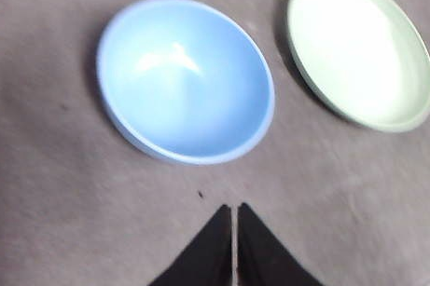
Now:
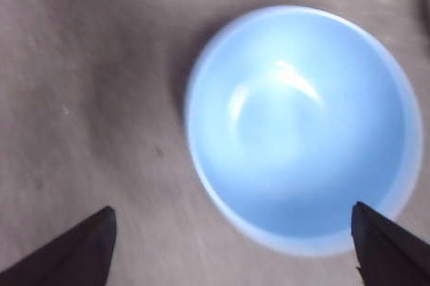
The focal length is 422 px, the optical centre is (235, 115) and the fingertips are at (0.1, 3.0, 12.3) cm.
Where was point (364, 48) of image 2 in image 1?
[239, 41]
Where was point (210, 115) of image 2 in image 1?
[116, 73]
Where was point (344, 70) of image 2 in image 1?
[223, 55]
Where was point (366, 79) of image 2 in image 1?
[238, 64]
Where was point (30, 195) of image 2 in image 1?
out of view
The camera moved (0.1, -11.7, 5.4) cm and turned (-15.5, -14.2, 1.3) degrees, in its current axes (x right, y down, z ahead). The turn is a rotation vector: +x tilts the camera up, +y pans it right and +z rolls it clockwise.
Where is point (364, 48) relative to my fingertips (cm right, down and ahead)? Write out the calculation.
Same point in image 1: (239, 41)
Lens distortion: small
With the camera's turn undone = (239, 41) rotated by (15.5, 14.2, -1.3) degrees = (349, -93)
Parallax in y = -93 - 48 = -141 px
Pixels from centre = -93 - 115 = -208 px
Depth = (focal length * move down - pixels from centre * move ahead) / parallax = (422 * (-11.7) - (-208) * 5.4) / (-141) = (-4937.4 - (-1123.2)) / (-141) = -3814.2 / (-141) = 27.1 cm
Right of the camera = (x - centre x) * depth / focal length = (364 - 235) * 27.1 / 422 = 8.3 cm
Down from the camera = (y - centre y) * depth / focal length = (48 - 115) * 27.1 / 422 = -4.3 cm
From the fingertips = (right, down, depth) - fingertips = (8.3, -4.3, 27.1) - (0.1, 3.0, 12.3) = (8.2, -7.3, 14.8) cm
Is that point where the fingertips would close? no
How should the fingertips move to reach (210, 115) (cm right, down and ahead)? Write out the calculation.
Same point in image 1: (116, 73)
Lens distortion: small
With the camera's turn undone = (116, 73) rotated by (15.5, 14.2, -1.3) degrees = (218, -43)
Parallax in y = -43 - 115 = -158 px
Pixels from centre = -43 - 115 = -158 px
Depth = (focal length * move down - pixels from centre * move ahead) / parallax = (422 * (-11.7) - (-158) * 5.4) / (-158) = (-4937.4 - (-853.2)) / (-158) = -4084.2 / (-158) = 25.8 cm
Right of the camera = (x - centre x) * depth / focal length = (210 - 235) * 25.8 / 422 = -1.5 cm
Down from the camera = (y - centre y) * depth / focal length = (115 - 115) * 25.8 / 422 = 0.0 cm
From the fingertips = (right, down, depth) - fingertips = (-1.5, 0.0, 25.8) - (0.1, 3.0, 12.3) = (-1.6, -3.0, 13.5) cm
Is that point where the fingertips would close? no
